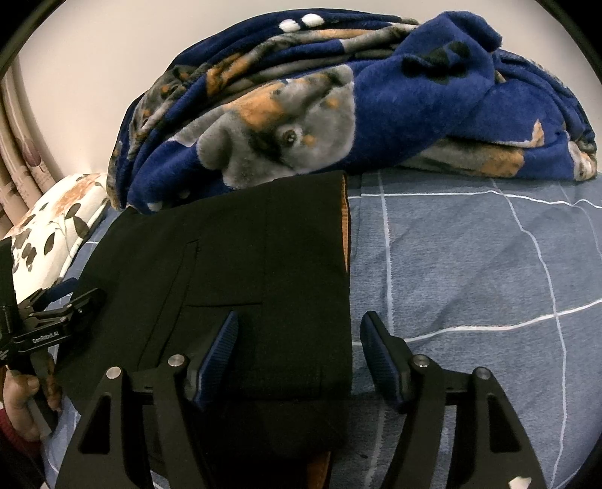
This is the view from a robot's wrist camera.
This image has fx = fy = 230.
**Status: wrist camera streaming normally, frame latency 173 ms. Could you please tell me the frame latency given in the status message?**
173 ms

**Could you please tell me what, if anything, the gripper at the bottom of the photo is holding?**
The gripper's jaws are open and don't appear to be holding anything.

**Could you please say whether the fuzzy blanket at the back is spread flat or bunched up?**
Bunched up

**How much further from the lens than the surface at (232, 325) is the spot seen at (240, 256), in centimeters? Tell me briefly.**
3.5 centimeters.

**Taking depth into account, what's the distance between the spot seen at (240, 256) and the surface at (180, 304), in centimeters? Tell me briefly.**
approx 5.3 centimeters

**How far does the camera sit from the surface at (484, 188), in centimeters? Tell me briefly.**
About 15.8 centimeters from the camera.

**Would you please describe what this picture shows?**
A gripper reaches over a bed with a blue sheet with white lines, where a dark piece of fabric lies in front of a bunched-up blue blanket with an animal print, while a hand and another gripper are visible at the left.

